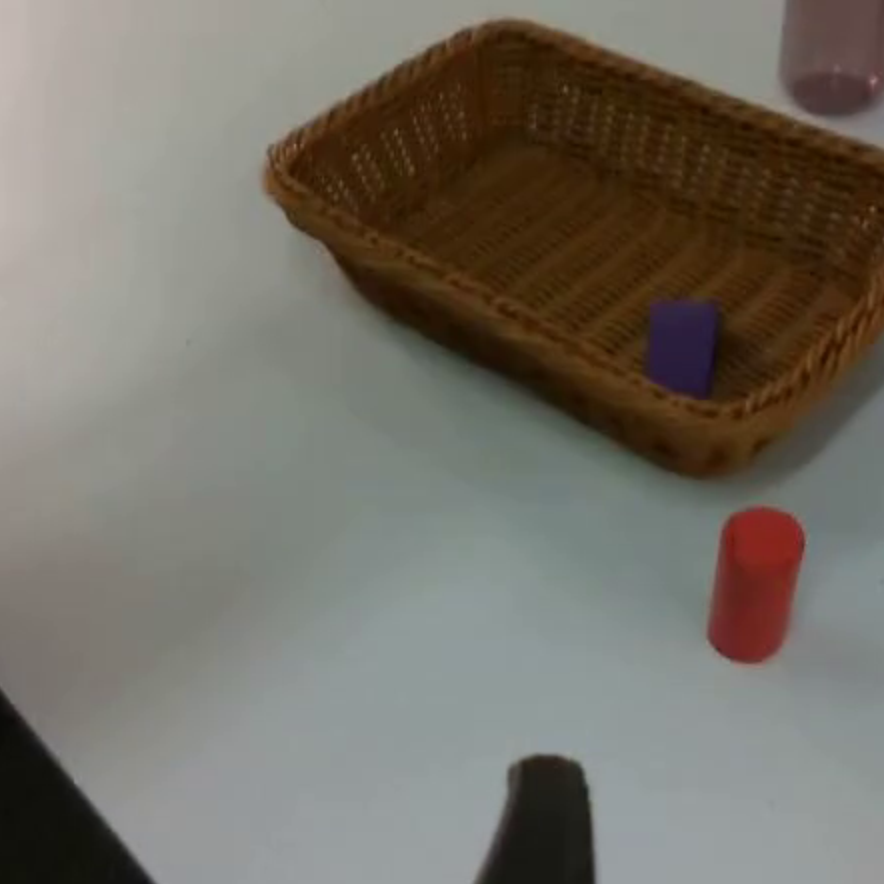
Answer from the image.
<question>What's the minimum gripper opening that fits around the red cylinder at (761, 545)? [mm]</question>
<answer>~27mm.</answer>
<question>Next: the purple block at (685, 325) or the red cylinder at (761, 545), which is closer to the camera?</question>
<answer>The red cylinder.</answer>
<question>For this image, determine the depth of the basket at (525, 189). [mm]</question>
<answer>~661mm.</answer>
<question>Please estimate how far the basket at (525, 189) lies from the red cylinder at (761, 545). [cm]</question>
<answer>~31.0cm.</answer>
